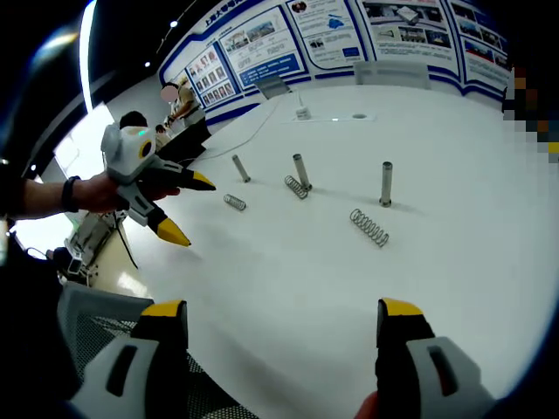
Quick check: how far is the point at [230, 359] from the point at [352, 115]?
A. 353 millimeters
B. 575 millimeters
B.
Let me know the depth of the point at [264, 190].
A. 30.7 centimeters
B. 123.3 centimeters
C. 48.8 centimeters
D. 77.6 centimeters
A.
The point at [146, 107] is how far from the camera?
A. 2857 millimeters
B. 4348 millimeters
A.
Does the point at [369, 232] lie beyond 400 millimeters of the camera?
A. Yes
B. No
B.
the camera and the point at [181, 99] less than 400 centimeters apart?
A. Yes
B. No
A.
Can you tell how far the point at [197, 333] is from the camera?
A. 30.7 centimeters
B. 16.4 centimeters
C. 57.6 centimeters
B.
